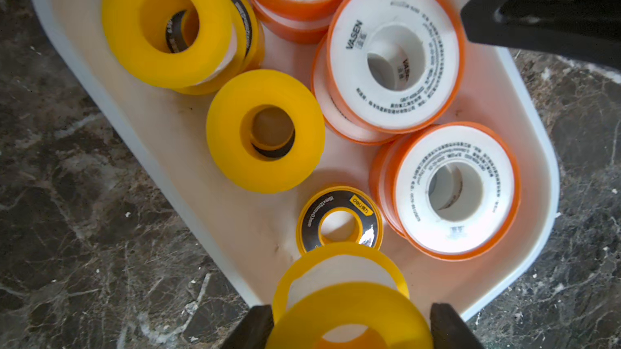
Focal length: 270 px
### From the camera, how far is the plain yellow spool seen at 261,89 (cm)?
13.6 cm

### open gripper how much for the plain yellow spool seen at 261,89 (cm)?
5.8 cm

